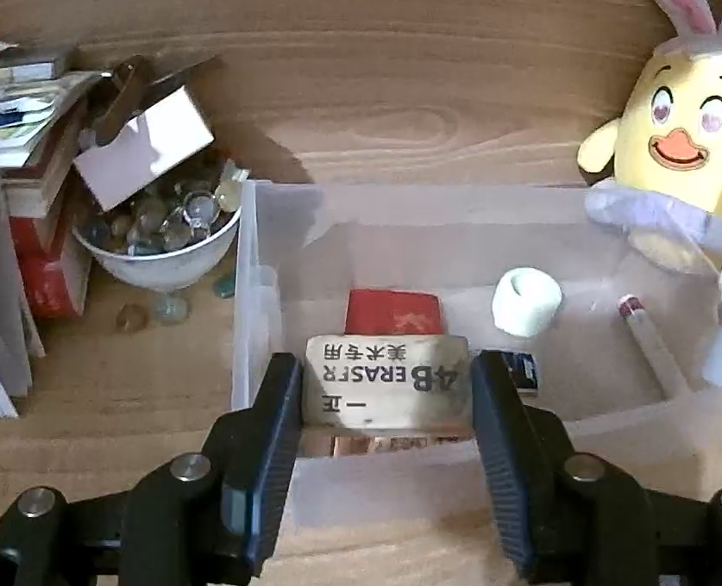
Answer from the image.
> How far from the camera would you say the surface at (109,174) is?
0.251 meters
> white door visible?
No
